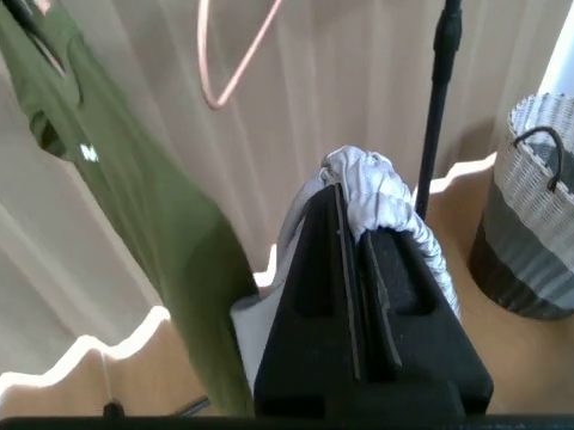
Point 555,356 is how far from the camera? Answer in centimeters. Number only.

90.6

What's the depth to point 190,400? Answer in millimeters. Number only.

937

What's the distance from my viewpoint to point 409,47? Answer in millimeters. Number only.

858

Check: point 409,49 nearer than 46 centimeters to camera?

no

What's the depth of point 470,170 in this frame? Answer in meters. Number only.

1.308

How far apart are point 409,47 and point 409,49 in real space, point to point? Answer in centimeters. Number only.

0.5

